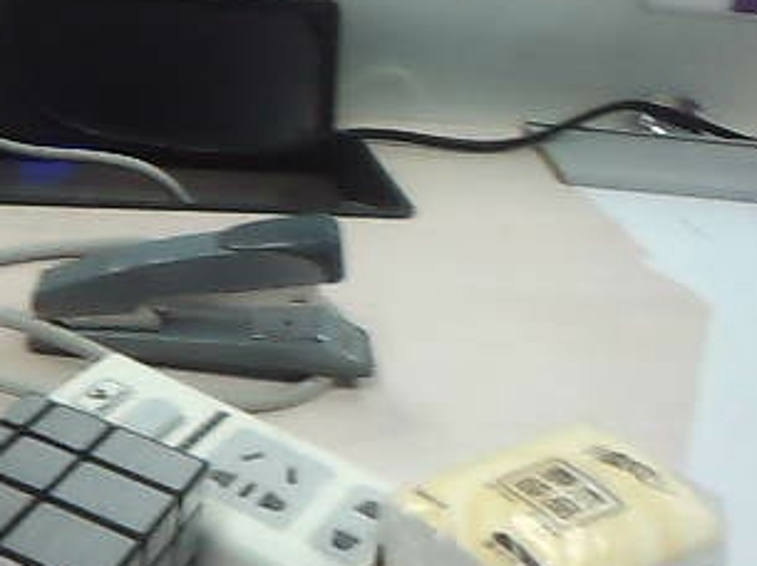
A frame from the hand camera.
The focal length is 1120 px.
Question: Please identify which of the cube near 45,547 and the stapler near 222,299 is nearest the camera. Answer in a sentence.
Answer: In the depth comparison of the cube near 45,547 and the stapler near 222,299, the closer one is the cube.

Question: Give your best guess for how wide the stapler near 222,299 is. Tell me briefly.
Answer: The stapler near 222,299 is roughly 5.2 cm across.

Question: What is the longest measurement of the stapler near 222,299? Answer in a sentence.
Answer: The estimate for the length of the stapler near 222,299 is 10.7 cm.

